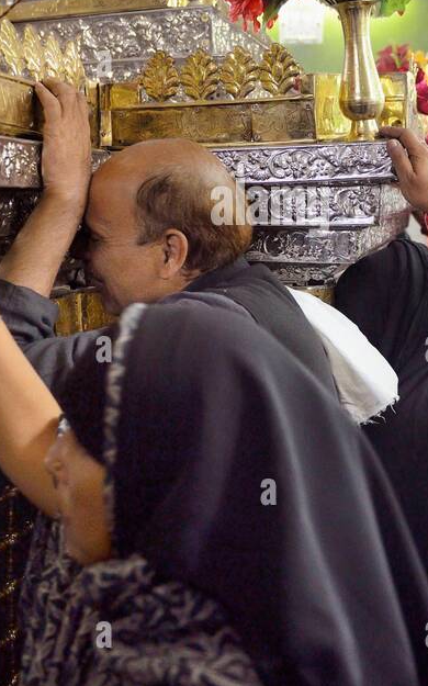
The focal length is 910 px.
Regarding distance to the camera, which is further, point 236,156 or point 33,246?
point 236,156

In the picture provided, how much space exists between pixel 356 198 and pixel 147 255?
18.0 inches

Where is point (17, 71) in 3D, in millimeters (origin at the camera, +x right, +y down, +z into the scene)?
(-267, -369, 1223)

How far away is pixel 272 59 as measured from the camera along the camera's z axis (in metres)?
1.56

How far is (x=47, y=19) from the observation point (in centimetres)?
196

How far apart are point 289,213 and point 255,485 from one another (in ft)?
2.57

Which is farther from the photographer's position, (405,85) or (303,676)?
(405,85)

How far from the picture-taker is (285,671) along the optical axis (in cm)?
82

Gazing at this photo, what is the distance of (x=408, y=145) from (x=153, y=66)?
18.5 inches

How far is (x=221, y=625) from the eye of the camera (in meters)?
0.83

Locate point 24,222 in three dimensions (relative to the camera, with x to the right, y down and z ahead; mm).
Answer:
(-252, -163, 1223)

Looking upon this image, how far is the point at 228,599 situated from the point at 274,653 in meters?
0.06

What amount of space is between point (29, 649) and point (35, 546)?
11 centimetres

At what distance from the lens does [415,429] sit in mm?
1359

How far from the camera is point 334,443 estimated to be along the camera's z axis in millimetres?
852

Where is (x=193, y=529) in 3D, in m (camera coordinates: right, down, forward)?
(-0.02, 0.16, 0.80)

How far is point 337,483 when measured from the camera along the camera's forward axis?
851 millimetres

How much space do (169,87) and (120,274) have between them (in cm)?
52

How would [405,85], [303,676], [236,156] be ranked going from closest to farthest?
[303,676]
[236,156]
[405,85]

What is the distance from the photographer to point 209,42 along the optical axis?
1921 millimetres

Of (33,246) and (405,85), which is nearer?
(33,246)

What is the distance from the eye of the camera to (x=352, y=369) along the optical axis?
1.25m

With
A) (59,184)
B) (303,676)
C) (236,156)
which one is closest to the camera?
(303,676)
